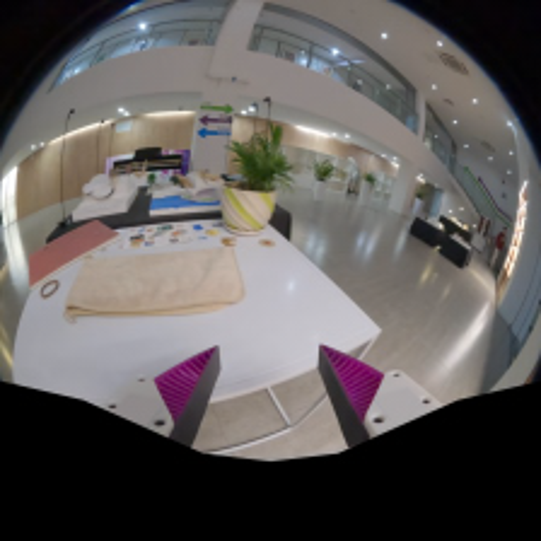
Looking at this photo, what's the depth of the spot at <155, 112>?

3.41m

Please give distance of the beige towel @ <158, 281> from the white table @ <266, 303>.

0.22m

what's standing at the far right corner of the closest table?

a potted green plant

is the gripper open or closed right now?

the gripper is open, with a wide gap between its fingers.

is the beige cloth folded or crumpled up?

folded and laid flat

